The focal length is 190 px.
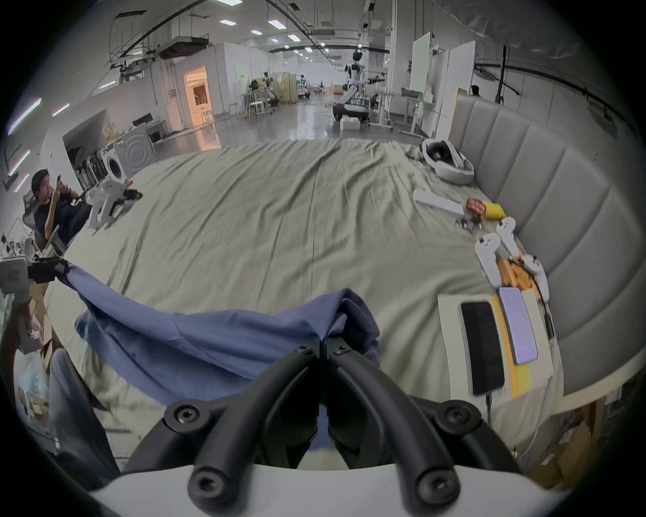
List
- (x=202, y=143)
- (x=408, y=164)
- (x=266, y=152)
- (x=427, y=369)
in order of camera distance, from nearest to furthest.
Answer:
(x=427, y=369)
(x=408, y=164)
(x=266, y=152)
(x=202, y=143)

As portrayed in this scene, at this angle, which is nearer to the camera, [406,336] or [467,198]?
[406,336]

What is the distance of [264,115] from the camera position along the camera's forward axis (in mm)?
4042

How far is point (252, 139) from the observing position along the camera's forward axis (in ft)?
8.865

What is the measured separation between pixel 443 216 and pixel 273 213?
0.421 meters

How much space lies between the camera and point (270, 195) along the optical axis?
46.8 cm

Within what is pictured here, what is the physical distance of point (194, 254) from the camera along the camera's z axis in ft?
1.117

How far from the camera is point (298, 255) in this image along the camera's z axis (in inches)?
13.44

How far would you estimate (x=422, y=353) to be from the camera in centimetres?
22.8

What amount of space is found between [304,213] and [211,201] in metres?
0.284

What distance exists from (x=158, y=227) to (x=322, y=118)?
4.270 m

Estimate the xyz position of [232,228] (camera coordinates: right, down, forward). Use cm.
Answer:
(-19.7, -6.7, 38.8)

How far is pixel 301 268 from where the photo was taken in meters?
0.324

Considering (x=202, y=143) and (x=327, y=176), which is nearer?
(x=327, y=176)

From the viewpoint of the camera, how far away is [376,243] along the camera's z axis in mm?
359

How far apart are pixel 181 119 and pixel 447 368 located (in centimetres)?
824.2

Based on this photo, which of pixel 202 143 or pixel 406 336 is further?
pixel 202 143

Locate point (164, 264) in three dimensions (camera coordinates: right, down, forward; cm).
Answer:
(-34.3, 1.1, 32.3)

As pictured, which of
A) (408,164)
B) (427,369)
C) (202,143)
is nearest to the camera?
(427,369)

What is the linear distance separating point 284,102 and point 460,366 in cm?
732.4

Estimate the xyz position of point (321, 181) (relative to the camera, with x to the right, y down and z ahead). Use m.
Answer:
(-0.003, -0.218, 0.512)

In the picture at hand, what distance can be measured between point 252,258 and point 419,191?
0.467 m

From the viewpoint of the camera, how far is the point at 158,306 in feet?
0.856
